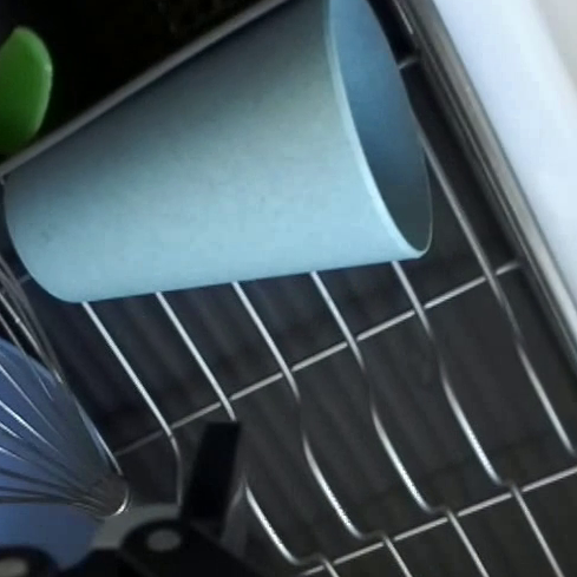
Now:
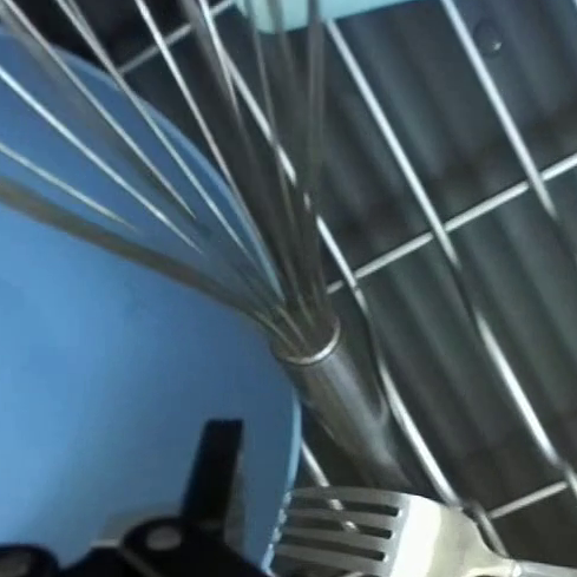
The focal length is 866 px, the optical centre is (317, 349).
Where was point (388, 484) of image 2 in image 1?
hidden
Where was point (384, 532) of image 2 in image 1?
out of view
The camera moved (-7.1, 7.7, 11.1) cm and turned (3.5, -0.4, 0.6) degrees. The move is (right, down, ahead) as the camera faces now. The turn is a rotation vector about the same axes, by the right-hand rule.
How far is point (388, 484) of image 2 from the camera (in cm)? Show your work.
Same point in image 1: hidden, so can't triangulate
Estimated depth ≈ 26.9 cm
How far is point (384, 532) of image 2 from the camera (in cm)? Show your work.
Same point in image 1: out of view, so can't triangulate
Estimated depth ≈ 27.6 cm
